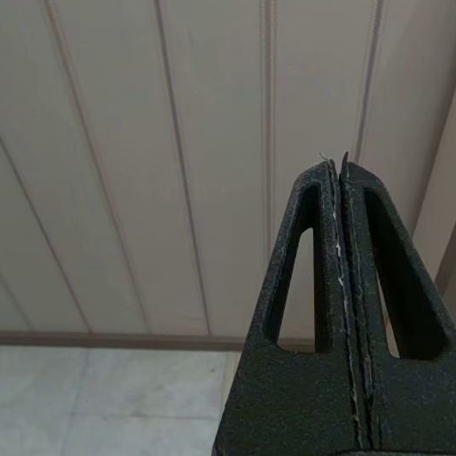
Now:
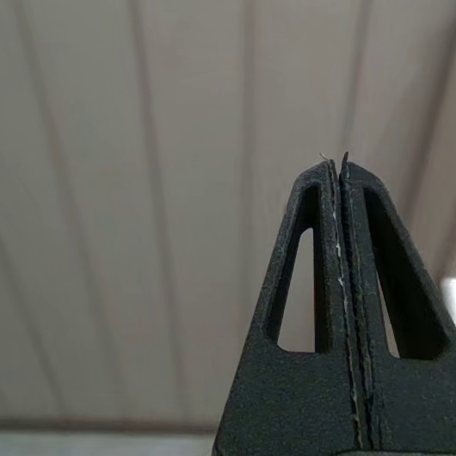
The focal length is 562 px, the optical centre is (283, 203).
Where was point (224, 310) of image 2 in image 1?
[246, 215]
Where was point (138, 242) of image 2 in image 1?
[152, 139]
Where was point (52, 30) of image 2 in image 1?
out of view
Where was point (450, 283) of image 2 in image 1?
out of view
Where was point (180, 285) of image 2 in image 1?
[198, 188]
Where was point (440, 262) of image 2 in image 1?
out of view
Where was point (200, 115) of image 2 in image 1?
out of view
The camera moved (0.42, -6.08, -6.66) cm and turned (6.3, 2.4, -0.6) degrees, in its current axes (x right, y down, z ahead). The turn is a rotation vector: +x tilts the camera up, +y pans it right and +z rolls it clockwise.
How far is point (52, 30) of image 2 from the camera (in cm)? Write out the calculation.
Match in image 1: out of view, so can't triangulate
Estimated depth ≈ 61.3 cm
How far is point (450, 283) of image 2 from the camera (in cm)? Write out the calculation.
Match in image 1: out of view, so can't triangulate
Estimated depth ≈ 59.4 cm
